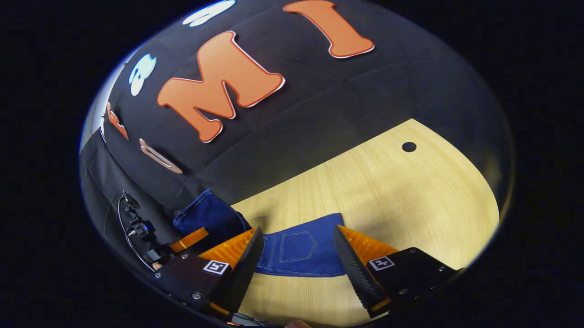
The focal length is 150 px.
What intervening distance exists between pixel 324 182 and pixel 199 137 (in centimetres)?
48.4

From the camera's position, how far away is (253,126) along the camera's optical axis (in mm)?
425

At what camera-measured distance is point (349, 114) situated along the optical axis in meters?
0.42

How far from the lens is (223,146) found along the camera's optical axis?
0.47 m

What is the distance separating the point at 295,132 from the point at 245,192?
1.407 ft

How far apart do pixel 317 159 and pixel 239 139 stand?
30.7 centimetres

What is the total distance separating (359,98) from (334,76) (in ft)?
0.38

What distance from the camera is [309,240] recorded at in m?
0.36

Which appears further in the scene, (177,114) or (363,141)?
(363,141)

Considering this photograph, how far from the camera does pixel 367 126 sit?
18.22 inches

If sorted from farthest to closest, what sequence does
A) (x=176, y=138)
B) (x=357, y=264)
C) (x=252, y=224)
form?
(x=252, y=224), (x=176, y=138), (x=357, y=264)

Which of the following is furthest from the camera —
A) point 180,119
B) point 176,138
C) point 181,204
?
point 181,204

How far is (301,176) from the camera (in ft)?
2.07

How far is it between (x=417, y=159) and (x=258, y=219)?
647 millimetres

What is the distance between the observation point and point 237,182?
2.081 feet

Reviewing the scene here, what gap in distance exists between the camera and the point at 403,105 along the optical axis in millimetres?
388

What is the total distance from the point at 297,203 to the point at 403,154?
426 mm

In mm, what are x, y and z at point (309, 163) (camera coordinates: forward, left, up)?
(582, -67, 20)

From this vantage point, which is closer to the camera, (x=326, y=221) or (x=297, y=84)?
(x=297, y=84)

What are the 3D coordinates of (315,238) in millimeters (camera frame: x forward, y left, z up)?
(351, -61, -219)

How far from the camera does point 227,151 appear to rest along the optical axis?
19.41 inches

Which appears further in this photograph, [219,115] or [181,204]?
[181,204]

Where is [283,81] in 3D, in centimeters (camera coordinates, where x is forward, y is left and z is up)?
(32.2, 2.4, 25.6)
